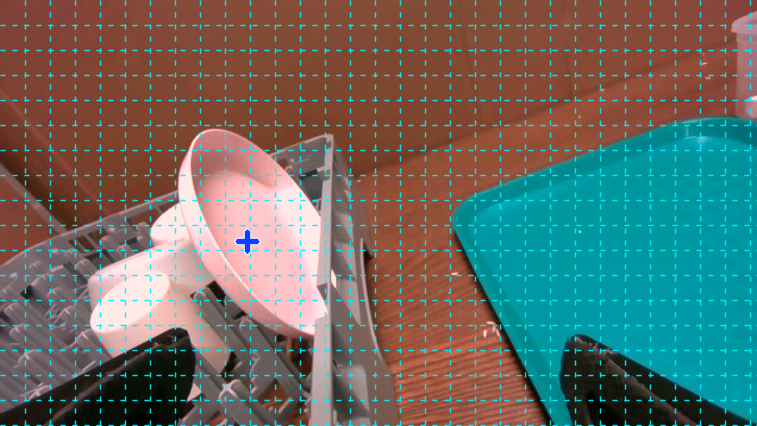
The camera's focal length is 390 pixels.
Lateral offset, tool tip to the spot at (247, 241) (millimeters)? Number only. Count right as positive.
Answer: -96
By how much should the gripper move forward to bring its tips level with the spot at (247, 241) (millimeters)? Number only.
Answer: 174
